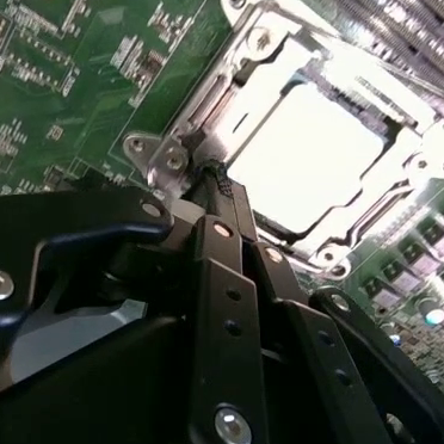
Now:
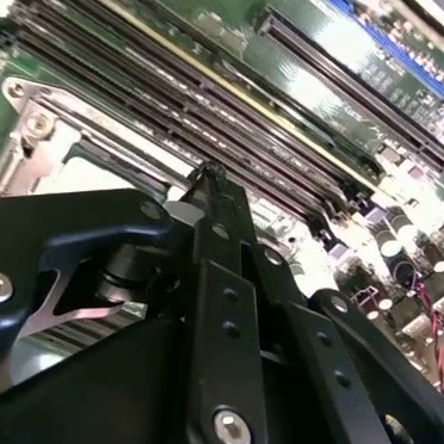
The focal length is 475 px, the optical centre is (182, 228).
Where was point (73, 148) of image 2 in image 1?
[295, 75]
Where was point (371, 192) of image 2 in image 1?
out of view
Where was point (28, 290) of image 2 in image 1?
on the gripper
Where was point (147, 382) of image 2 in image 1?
on the gripper
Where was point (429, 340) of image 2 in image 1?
out of view
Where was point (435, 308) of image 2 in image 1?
out of view
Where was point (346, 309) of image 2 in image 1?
on the gripper
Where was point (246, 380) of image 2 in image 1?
on the gripper
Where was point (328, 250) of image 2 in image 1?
out of view
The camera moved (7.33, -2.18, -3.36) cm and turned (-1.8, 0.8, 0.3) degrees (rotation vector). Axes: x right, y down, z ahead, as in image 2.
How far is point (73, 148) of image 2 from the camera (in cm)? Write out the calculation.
Match in image 1: (295, 75)
Lens distortion: small
Corrected for the turn = (295, 75) rotated by (1.8, -0.8, -0.3) degrees = (288, 58)
Shift in x = 288 - 73 = 215 px
Pixels from centre = 288 - 182 = 106 px
Depth = (focal length × move right - pixels from centre × move ahead) / shift = (475 × 7.33 - 106 × (-3.36)) / 215 = (3481.75 - (-356.16)) / 215 = 3837.91 / 215 = 17.9 cm
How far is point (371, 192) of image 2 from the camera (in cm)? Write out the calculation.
Match in image 1: out of view, so can't triangulate
Estimated depth ≈ 18.0 cm
